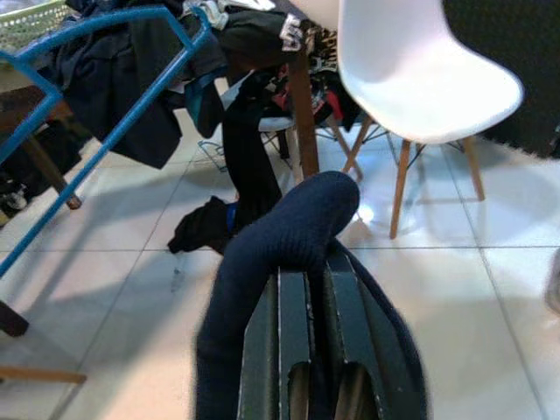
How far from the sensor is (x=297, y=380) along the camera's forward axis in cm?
6.5

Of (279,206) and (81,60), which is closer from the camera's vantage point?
(279,206)

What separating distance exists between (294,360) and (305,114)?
72.5cm

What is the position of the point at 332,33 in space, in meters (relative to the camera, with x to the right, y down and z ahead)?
(0.140, -0.460, 0.948)

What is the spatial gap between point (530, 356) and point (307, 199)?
3.261 feet

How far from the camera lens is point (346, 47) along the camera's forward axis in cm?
91.2

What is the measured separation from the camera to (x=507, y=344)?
0.856 metres

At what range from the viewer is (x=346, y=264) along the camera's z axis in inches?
3.46

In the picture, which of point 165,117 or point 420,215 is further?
point 420,215

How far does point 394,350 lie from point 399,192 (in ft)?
3.282

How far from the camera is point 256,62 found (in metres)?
0.613

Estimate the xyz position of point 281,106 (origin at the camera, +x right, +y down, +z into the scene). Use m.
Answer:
(0.002, -0.263, 0.941)

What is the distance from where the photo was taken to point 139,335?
37.79 inches

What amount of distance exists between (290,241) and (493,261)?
116.0cm

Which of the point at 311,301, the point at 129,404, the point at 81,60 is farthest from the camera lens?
the point at 129,404

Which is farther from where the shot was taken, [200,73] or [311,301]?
[200,73]

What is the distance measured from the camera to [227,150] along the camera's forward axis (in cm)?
100.4

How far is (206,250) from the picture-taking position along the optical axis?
1.184 m

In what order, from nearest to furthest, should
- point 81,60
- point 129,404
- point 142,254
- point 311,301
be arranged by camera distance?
point 311,301
point 81,60
point 129,404
point 142,254

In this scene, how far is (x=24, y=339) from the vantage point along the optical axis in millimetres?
1000

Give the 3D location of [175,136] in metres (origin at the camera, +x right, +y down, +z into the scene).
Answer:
(-0.203, -0.132, 0.685)

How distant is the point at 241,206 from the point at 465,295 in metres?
0.684

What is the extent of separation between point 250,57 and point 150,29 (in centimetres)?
16.3
